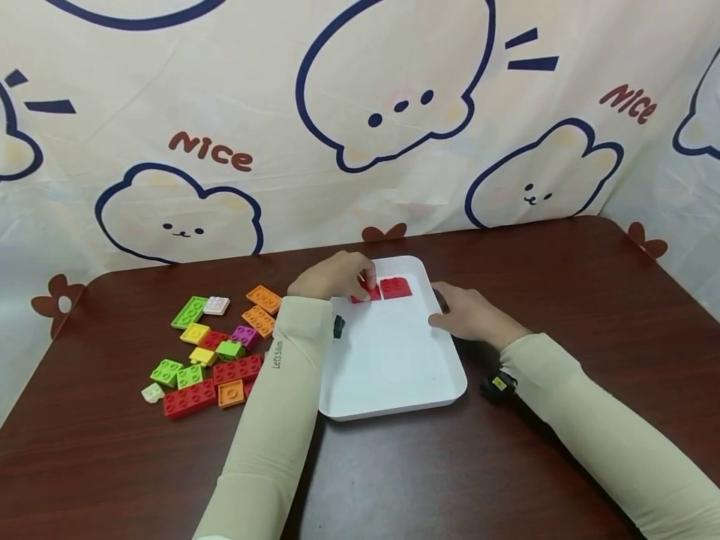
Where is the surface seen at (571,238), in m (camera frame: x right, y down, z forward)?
(0.398, -0.066, 0.666)

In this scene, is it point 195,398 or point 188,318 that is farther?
point 188,318

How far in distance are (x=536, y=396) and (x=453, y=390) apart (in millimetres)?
105

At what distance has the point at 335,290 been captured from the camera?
470mm

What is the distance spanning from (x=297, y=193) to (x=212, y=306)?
24.0 centimetres

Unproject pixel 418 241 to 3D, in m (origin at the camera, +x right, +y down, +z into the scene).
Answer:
(0.114, -0.062, 0.701)

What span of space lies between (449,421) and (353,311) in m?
0.220

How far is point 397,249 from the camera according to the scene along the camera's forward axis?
0.685m

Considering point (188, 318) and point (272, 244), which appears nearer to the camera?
point (188, 318)

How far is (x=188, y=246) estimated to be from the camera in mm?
630

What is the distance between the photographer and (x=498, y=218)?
658mm

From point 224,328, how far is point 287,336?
18.0 cm

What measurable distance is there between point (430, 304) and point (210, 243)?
396 mm

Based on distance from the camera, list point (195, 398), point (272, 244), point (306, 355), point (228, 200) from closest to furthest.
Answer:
point (306, 355), point (195, 398), point (228, 200), point (272, 244)

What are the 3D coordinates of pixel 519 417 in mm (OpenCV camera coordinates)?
(193, 198, 430)

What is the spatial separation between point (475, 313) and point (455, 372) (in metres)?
0.090

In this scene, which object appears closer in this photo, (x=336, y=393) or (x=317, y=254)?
(x=336, y=393)

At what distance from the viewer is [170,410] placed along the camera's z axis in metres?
0.451

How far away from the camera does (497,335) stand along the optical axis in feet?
1.355

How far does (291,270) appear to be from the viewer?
2.155 feet

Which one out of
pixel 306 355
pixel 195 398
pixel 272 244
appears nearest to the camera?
pixel 306 355

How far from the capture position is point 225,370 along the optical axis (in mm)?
487

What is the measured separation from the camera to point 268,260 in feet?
2.232
